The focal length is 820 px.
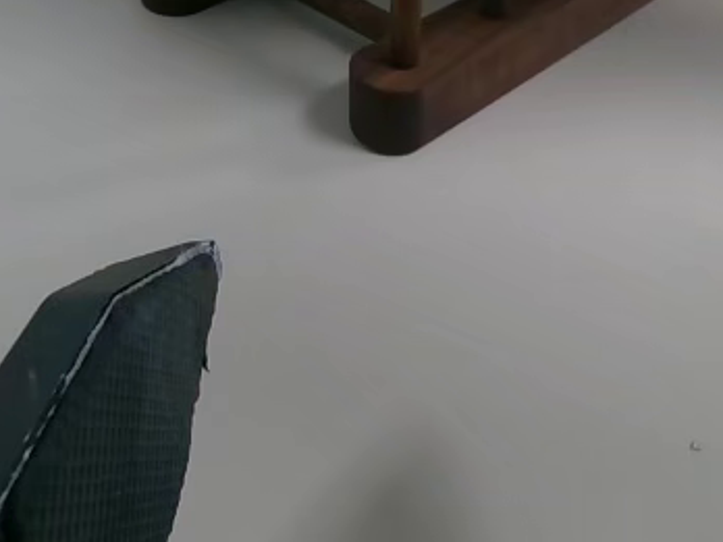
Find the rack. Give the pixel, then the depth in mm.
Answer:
(449, 71), 204 mm

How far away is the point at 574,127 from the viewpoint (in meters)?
0.219

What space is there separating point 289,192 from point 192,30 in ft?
0.264

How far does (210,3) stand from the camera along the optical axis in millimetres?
257

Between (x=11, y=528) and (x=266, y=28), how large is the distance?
0.695ft

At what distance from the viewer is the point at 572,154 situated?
212 mm

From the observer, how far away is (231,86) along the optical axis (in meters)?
0.231

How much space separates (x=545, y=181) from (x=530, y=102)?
0.034 meters

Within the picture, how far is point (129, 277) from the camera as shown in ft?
0.272

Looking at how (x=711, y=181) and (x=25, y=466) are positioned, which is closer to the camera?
(x=25, y=466)

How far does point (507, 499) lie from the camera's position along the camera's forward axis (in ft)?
0.474

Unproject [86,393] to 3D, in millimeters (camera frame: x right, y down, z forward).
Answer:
(-22, 10, 70)

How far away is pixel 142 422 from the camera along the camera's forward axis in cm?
8.1

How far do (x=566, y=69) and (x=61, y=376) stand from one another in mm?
203

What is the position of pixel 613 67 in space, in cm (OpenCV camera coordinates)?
(7.7, -6.2, 24.0)

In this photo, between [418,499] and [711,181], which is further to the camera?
[711,181]

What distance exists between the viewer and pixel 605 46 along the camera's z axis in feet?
0.811

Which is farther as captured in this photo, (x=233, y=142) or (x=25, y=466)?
(x=233, y=142)
